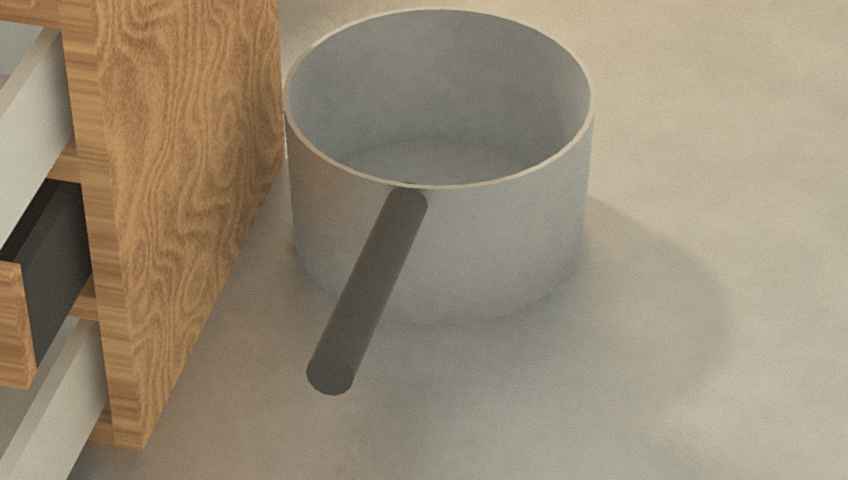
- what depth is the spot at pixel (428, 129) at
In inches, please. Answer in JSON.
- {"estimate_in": 49.7}
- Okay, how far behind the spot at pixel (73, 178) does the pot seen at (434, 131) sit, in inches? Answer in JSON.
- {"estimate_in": 11.7}
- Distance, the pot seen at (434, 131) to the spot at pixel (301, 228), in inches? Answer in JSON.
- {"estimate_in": 5.4}
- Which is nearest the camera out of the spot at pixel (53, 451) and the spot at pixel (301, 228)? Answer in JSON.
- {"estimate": "spot at pixel (53, 451)"}
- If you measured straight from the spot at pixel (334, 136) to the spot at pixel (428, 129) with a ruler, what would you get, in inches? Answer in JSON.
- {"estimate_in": 2.5}
